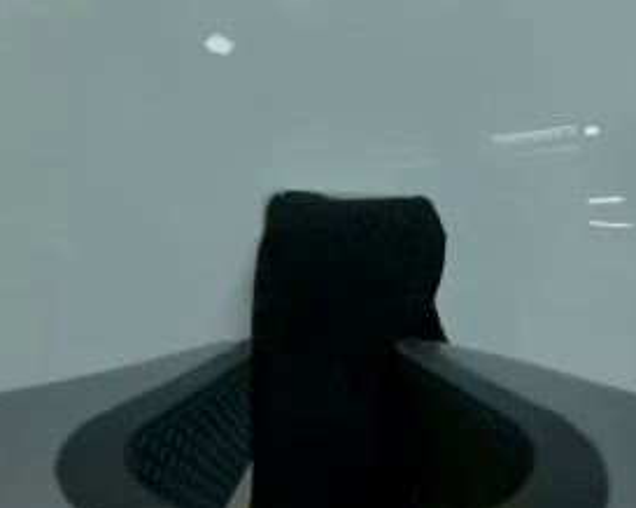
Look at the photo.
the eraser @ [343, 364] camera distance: 109 mm
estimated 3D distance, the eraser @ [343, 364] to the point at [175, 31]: 140 mm
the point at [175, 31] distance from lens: 119 mm
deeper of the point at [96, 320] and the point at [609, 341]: the point at [609, 341]
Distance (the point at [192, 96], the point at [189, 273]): 66 mm
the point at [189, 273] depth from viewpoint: 122 mm
